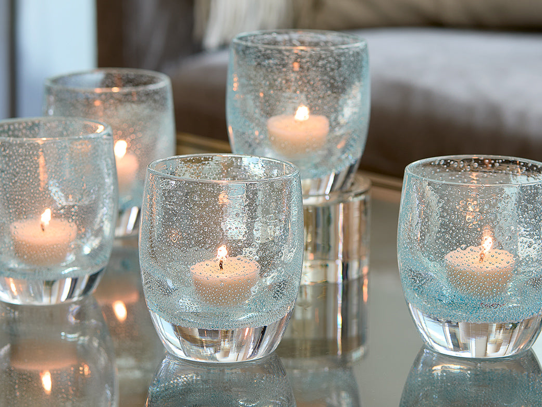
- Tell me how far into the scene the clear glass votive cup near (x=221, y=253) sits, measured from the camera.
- The depth is 0.711 m.
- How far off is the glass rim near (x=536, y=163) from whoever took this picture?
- It's about 0.775 m away.
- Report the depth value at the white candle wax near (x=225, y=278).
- The depth is 0.710 m.
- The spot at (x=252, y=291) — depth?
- The depth is 0.719 m.
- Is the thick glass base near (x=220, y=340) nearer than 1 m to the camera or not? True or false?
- true
